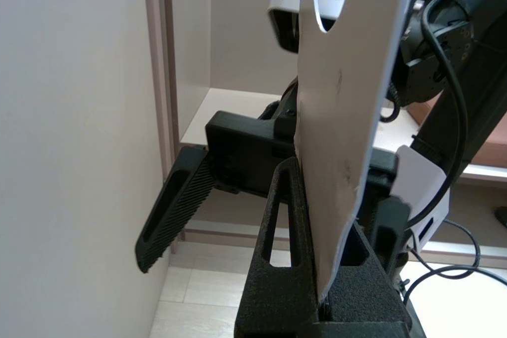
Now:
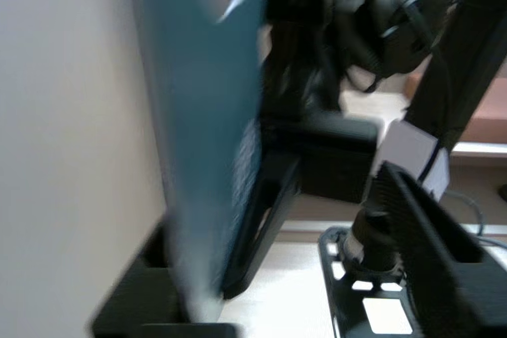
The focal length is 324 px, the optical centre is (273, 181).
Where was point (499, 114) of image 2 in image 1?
[501, 138]
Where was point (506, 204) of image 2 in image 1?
[501, 227]
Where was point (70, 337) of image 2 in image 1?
[66, 333]
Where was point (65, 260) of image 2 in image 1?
[67, 258]
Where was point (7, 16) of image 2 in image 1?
[32, 19]
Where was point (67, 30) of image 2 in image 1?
[86, 32]
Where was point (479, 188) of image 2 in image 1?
[476, 208]
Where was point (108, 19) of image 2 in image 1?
[125, 21]
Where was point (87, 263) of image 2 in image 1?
[88, 261]
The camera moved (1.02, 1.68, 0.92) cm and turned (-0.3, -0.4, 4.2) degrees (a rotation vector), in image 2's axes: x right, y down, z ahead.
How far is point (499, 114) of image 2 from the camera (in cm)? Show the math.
Match in image 1: (501, 138)
Lens distortion: small
Corrected for the turn = (501, 138) rotated by (0.3, 0.4, -4.2) degrees = (501, 119)
Shift in y = 119 - 114 = 5 px, too small to triangulate
Estimated depth ≈ 101.9 cm
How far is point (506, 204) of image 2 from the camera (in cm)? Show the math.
Match in image 1: (501, 227)
Lens distortion: small
Corrected for the turn = (501, 227) rotated by (0.3, 0.4, -4.2) degrees = (507, 209)
Shift in y = 209 - 204 = 5 px, too small to triangulate
Estimated depth ≈ 132.8 cm
